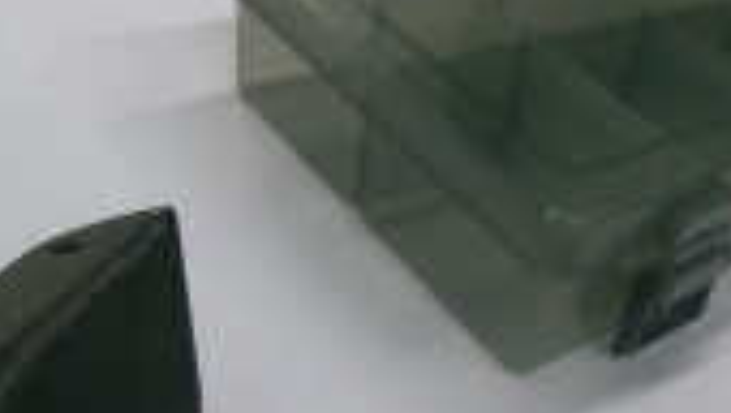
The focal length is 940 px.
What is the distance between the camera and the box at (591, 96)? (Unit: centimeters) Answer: I'd say 21 centimeters.
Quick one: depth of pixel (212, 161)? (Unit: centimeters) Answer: That's 25 centimeters.
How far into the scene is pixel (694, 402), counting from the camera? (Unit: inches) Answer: It's 8 inches away.
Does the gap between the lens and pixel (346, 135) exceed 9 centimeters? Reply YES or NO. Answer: YES.
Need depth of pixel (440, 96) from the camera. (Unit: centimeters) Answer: It's 20 centimeters away.
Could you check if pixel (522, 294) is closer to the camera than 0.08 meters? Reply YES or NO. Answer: NO.
